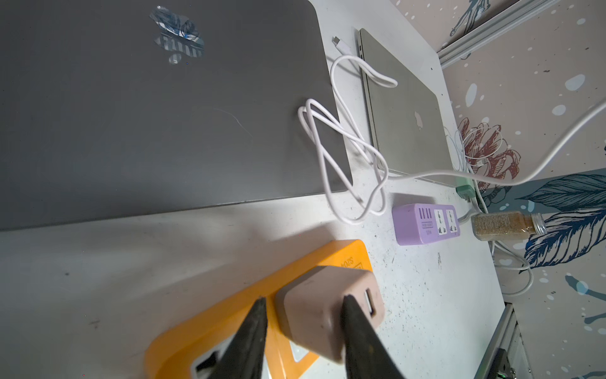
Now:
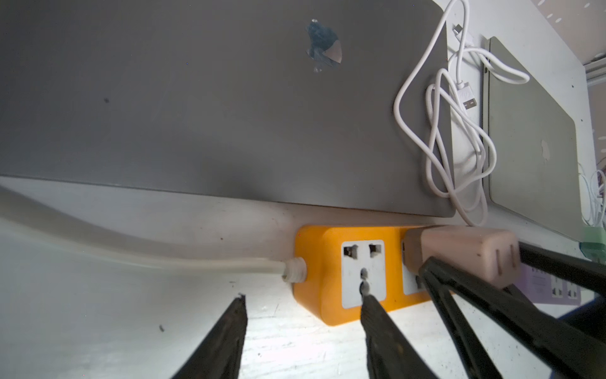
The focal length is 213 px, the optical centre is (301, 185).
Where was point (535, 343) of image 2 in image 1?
moved
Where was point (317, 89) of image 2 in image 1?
[177, 82]
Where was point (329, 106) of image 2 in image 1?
[198, 99]
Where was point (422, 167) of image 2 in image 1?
[316, 150]
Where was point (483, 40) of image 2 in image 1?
[355, 32]
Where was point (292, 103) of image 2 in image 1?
[145, 98]
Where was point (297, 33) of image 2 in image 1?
[139, 21]
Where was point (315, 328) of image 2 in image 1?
hidden
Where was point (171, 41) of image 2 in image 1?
out of view
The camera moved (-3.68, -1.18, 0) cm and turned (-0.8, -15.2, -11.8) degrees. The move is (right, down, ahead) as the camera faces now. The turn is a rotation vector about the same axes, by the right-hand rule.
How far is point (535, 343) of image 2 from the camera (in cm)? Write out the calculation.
Same point in image 1: it moved, so can't triangulate
Estimated depth: about 9.0 cm
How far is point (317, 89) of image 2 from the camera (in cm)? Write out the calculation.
Same point in image 1: (177, 82)
Lens distortion: small, but non-square pixels can throw off triangulation
Estimated depth: about 14.6 cm
